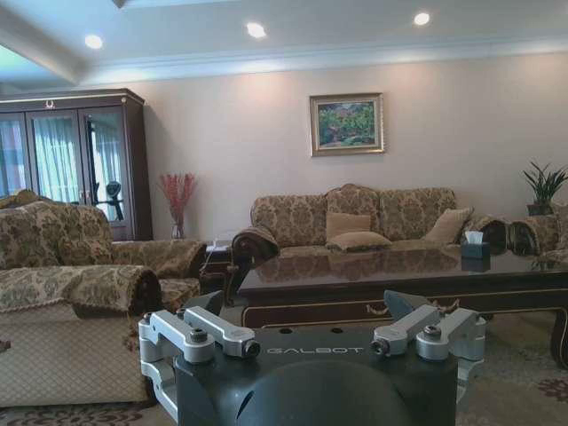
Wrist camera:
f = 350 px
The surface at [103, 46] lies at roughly 3.44 metres from the camera.
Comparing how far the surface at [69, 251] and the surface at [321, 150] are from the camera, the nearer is the surface at [69, 251].
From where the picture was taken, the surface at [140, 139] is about 3.67 metres away.
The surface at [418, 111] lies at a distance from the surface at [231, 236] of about 2.44 metres.
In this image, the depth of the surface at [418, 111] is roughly 3.76 metres.
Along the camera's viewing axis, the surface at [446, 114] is 3.76 metres out.
